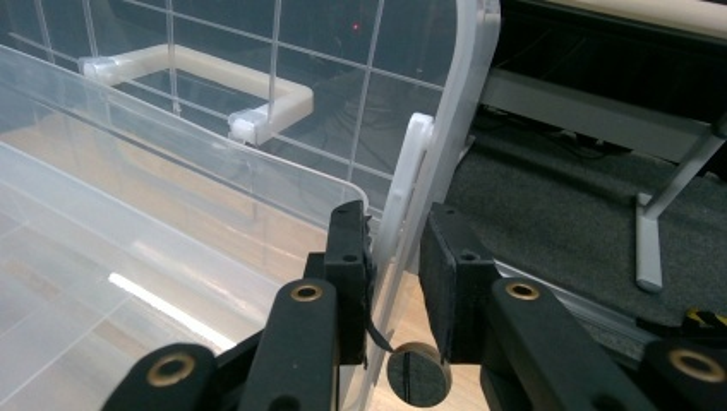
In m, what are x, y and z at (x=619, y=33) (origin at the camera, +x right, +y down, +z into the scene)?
(0.505, -0.339, 0.727)

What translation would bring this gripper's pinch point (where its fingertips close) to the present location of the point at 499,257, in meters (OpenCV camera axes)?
(0.437, 0.165, 1.099)

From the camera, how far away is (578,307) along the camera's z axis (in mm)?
1097

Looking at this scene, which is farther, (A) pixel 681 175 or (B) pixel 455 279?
(A) pixel 681 175

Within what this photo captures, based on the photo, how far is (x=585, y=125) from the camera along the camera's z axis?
1.332 metres

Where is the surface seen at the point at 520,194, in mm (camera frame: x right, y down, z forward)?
(611, -42, 1444)

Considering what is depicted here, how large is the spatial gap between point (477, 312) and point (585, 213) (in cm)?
154.1

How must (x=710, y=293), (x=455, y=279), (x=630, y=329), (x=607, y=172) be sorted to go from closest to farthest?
(x=455, y=279), (x=630, y=329), (x=710, y=293), (x=607, y=172)

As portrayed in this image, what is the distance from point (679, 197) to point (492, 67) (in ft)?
3.073

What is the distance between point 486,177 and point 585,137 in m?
0.565

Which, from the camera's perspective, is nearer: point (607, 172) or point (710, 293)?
point (710, 293)

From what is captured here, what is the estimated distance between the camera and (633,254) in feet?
4.140

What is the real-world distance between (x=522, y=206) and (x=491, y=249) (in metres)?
0.274

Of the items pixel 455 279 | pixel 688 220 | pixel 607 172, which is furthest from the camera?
pixel 607 172

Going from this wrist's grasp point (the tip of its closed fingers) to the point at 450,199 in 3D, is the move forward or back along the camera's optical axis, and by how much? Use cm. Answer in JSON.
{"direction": "forward", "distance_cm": 128.4}

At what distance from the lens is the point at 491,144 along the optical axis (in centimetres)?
167.3

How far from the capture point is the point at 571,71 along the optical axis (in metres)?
1.436

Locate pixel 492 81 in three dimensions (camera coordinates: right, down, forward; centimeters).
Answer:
(48.4, -46.2, 138.3)

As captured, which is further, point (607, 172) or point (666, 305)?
point (607, 172)

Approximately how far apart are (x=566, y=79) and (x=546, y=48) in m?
0.146

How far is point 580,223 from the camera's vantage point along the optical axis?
1.347m

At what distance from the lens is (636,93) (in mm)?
1397

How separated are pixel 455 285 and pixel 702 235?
69.42 inches

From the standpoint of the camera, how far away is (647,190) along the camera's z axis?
1.512 metres

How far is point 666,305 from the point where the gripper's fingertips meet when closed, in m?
1.395

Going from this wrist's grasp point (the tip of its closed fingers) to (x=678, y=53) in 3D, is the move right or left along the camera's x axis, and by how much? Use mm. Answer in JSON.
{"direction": "right", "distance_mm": 597}

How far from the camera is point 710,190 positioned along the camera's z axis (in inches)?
60.78
